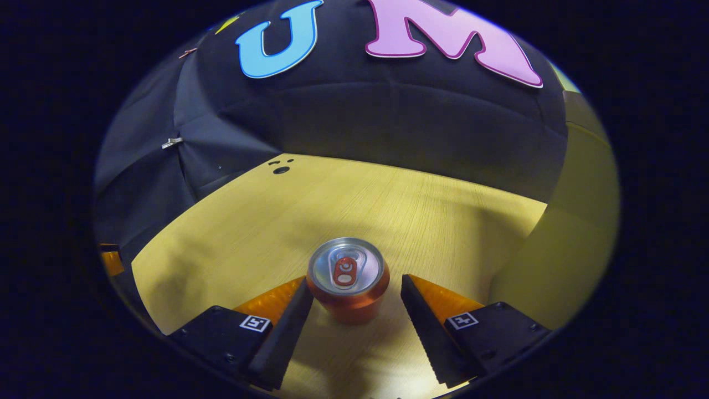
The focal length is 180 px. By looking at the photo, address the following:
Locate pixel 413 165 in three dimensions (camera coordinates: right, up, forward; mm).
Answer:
(148, 112, 423)

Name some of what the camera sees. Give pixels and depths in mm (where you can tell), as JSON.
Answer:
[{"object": "tall yellow-green plastic bin", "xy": [570, 233]}, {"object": "pale wooden desk", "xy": [388, 204], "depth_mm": 335}, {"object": "round metal pop can", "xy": [348, 280], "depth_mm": 104}]

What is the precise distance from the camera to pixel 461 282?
0.605ft

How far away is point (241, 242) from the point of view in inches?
10.52

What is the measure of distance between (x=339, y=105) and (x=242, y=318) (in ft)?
1.443

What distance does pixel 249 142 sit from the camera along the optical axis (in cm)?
55.6

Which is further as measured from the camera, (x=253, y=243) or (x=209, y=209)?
(x=209, y=209)

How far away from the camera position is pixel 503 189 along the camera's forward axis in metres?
0.345

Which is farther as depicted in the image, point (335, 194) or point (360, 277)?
point (335, 194)

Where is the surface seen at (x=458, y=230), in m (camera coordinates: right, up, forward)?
(0.177, -0.051, 0.265)

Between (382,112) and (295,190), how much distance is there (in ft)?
0.920

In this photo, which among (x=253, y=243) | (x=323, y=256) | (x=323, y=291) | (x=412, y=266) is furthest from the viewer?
(x=253, y=243)

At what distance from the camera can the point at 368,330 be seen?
0.149m

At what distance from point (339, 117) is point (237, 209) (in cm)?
35.0

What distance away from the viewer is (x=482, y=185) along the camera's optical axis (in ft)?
1.223

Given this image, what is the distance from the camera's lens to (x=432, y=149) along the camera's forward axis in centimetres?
35.7

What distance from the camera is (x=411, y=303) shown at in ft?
0.349

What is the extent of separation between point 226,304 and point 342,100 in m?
0.487
